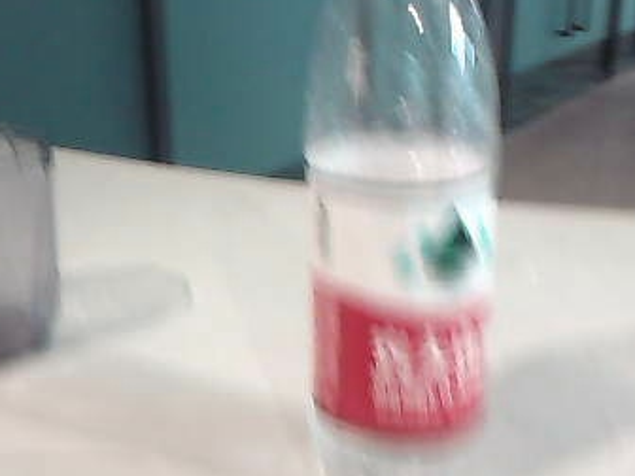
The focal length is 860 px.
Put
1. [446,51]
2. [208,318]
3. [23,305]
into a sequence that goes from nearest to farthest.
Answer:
[446,51], [23,305], [208,318]

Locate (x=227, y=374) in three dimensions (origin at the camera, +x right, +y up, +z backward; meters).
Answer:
(-0.044, -0.067, -0.421)

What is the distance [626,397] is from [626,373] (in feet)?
0.08

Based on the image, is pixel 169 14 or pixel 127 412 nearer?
pixel 127 412

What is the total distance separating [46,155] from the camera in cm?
40.5

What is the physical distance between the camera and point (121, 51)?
2109 mm

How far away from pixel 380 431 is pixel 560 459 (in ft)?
0.32

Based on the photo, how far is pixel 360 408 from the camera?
0.999 feet

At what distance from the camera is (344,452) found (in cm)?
32.2

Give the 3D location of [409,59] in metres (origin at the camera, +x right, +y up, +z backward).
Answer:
(0.028, 0.055, -0.265)

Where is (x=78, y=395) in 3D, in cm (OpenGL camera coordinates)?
(-11.1, -7.3, -40.1)

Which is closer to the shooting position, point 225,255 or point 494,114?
point 494,114

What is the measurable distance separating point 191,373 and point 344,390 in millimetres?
138

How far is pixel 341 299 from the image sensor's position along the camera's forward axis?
29.2 centimetres

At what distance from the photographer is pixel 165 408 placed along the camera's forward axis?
39.2cm

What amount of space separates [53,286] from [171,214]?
0.20 metres

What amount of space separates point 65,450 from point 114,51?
6.064ft

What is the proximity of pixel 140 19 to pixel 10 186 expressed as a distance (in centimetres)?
186.3

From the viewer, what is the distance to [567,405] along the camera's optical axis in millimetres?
401

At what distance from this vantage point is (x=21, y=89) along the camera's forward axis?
186.3cm

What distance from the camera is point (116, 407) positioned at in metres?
0.39

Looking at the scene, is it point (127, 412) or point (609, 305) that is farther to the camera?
point (609, 305)

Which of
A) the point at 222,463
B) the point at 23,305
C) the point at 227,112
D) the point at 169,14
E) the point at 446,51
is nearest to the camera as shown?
the point at 446,51
